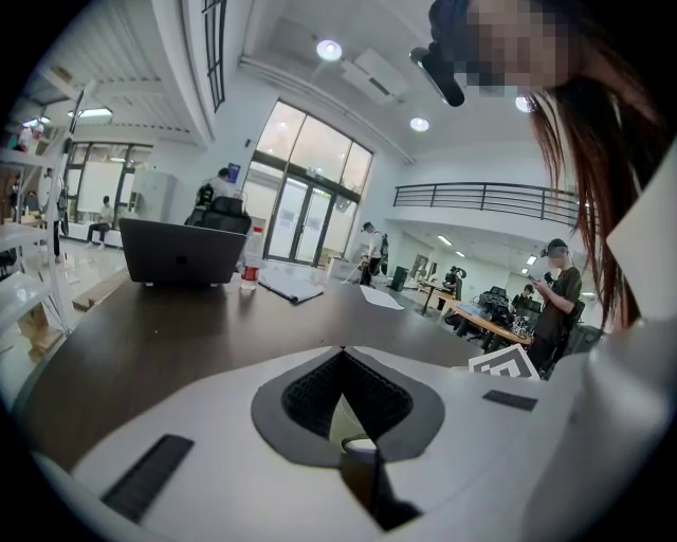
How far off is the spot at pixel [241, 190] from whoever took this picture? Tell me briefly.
3.03 m or so.
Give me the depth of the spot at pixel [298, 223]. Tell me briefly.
Approximately 4.25 m.
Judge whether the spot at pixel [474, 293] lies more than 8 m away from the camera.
no
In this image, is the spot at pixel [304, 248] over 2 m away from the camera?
yes
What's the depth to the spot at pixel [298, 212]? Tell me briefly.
4.16 m or so.
